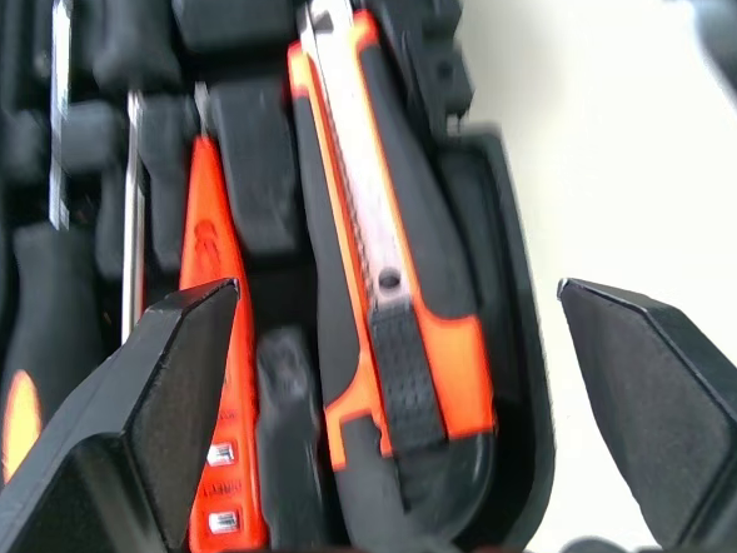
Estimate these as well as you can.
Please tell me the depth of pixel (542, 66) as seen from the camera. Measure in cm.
Its depth is about 16.9 cm.
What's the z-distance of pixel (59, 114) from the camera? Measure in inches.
Pixel (59, 114) sits about 5.6 in away.
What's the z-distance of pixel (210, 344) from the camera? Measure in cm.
Maybe 9.1 cm.
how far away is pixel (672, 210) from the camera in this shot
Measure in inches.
Approximately 6.0 in.
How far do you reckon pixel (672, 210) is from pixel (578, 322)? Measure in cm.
It's about 8.4 cm.
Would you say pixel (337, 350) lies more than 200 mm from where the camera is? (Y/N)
N
